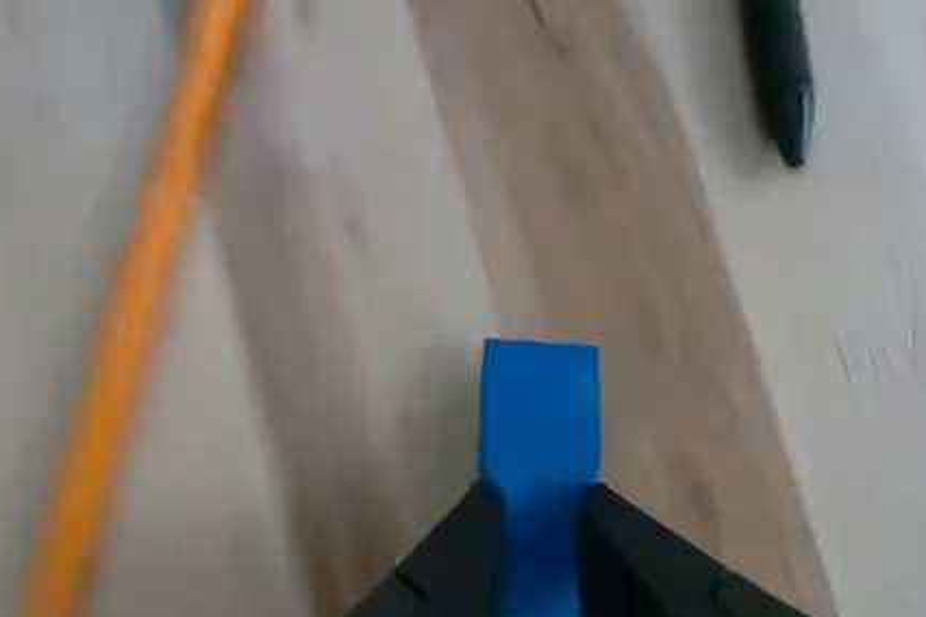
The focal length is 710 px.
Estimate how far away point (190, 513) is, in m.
0.119
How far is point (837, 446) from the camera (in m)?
0.129
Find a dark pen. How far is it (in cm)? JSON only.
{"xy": [774, 87], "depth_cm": 13.2}
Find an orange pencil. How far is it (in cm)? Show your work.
Location: (127, 326)
Endpoints: (102, 320), (160, 336)
Span in pixels = √((160 - 102)² + (336 - 320)²) = 60 px
True span ≈ 1.0 cm
Distance = focal length × true span / span in pixels = 710 × 1.0 / 60 = 11.8 cm
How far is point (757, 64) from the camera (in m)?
0.134
